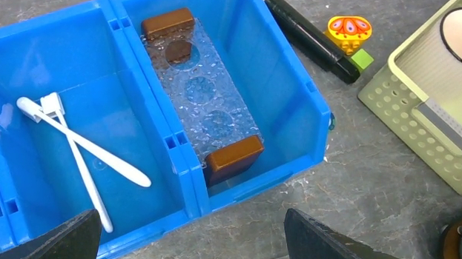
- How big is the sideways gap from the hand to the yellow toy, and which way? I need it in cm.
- 21.5 cm to the right
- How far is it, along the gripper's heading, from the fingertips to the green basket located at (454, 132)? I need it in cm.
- roughly 17.9 cm
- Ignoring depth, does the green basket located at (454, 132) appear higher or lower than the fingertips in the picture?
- higher
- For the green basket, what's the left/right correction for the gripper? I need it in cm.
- 28.8 cm to the right
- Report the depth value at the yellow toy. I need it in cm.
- roughly 43.7 cm
